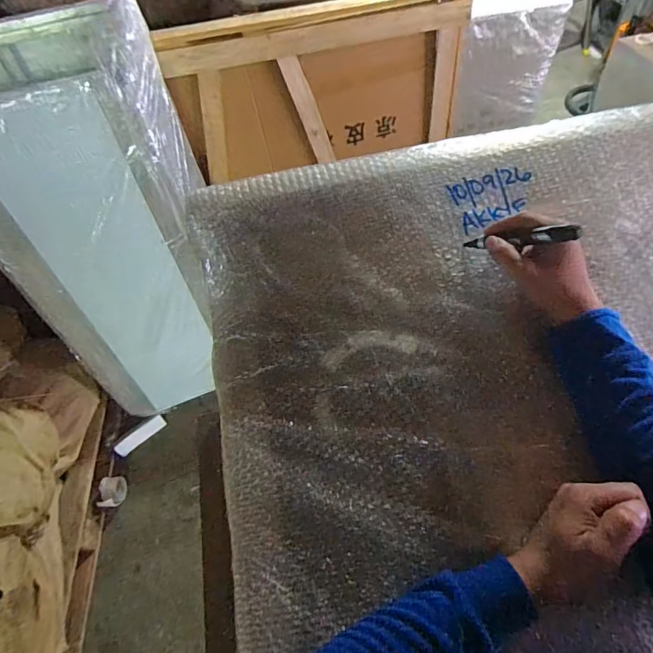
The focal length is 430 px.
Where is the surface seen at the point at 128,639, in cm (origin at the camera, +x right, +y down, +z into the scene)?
(-60.6, 96.1, 133.8)

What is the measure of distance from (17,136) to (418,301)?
1004 millimetres

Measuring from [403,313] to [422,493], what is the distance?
0.194m

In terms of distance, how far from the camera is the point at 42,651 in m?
1.078

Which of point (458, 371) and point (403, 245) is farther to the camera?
point (403, 245)

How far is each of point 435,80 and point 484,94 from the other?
62.9cm

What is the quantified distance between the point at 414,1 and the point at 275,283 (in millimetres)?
1046

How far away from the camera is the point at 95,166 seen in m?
1.074

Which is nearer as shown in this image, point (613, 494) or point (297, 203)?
point (613, 494)

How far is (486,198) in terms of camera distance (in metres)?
0.516

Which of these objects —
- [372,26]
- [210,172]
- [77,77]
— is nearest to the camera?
[77,77]

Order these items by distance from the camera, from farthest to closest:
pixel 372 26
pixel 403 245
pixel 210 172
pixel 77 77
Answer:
pixel 210 172, pixel 372 26, pixel 77 77, pixel 403 245

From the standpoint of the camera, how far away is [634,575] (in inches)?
13.99

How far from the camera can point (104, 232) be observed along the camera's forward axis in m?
1.178

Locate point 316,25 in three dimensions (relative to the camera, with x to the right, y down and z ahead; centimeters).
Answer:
(-2.4, -78.1, 112.7)

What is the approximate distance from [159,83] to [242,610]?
1.128m

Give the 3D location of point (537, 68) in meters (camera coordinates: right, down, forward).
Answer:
(0.890, -1.086, 1.767)

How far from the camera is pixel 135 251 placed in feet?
4.089

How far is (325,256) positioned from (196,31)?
884 mm

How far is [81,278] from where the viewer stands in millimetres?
1209

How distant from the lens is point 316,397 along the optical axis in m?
0.493

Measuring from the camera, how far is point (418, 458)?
43.5 cm

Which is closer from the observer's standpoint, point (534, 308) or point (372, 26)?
point (534, 308)
